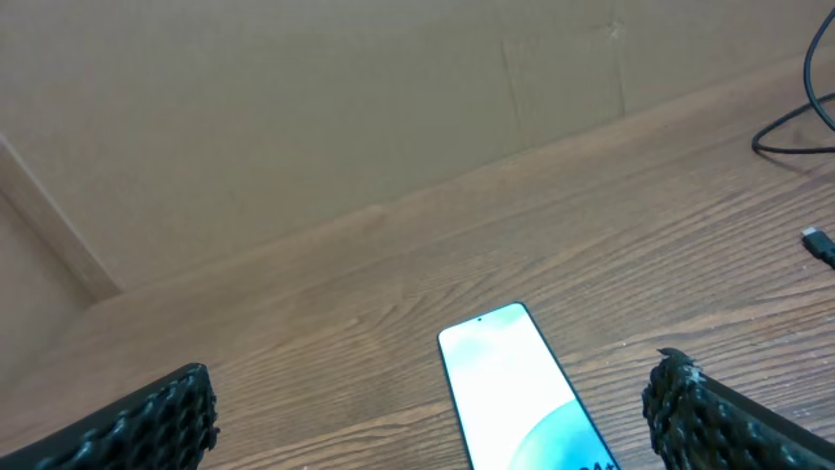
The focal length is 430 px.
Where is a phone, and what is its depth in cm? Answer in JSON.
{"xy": [529, 430], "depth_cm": 24.7}
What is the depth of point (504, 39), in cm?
54.7
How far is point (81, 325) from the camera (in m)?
0.620
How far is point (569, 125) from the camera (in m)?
0.603
